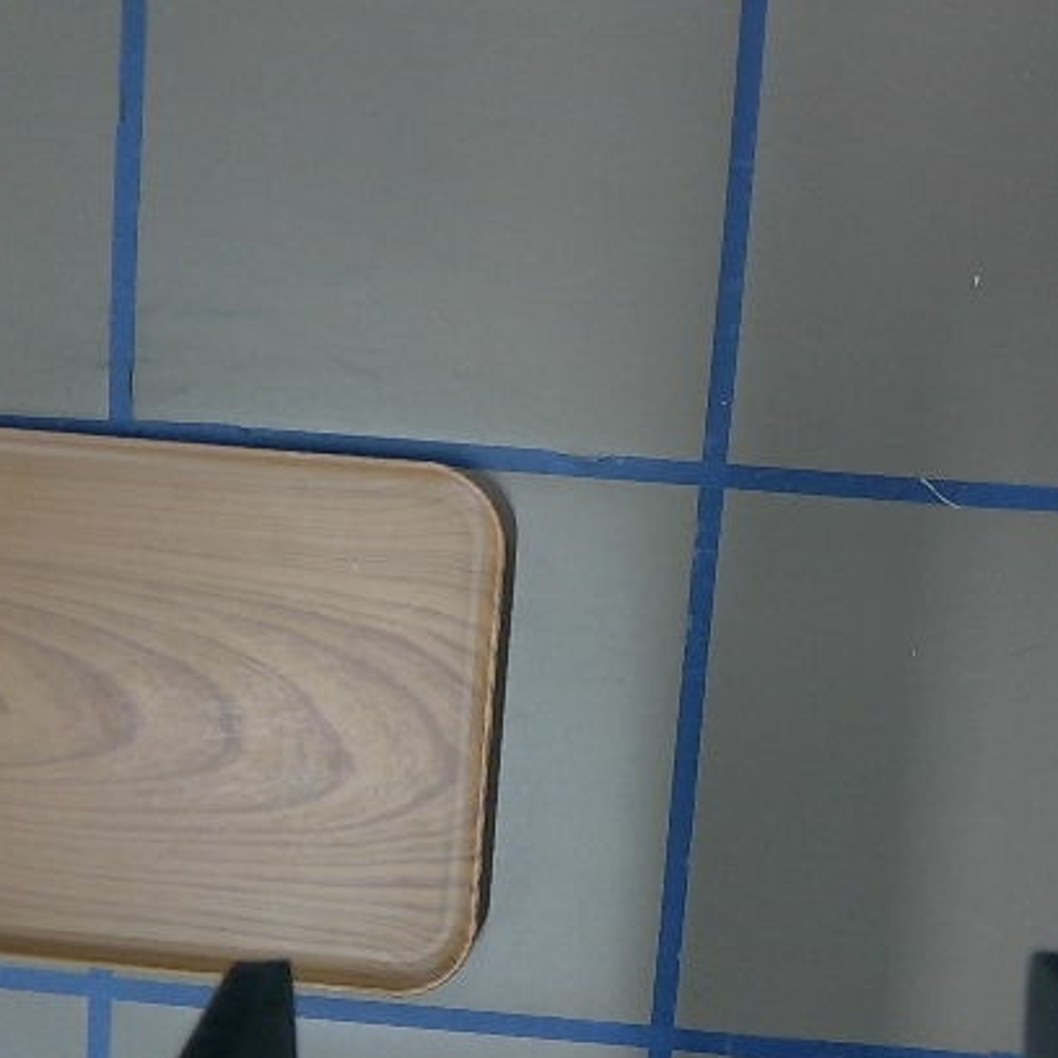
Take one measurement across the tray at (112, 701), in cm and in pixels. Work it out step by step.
Actual size ≈ 22.4 cm
Edge pixels: (98, 961), (142, 442)
Apparent size = sqrt((142 - 98)^2 + (961 - 442)^2) = 521 px
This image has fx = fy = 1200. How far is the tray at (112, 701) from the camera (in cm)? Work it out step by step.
Depth = focal length * actual size / apparent size = 1200 * 22.4 / 521 = 51.6 cm
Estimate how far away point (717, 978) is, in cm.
50.8
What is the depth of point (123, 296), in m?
0.49
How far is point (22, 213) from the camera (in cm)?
48.6
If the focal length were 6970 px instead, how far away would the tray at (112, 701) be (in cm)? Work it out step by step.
Depth = focal length * actual size / apparent size = 6970 * 22.4 / 521 = 299.7 cm
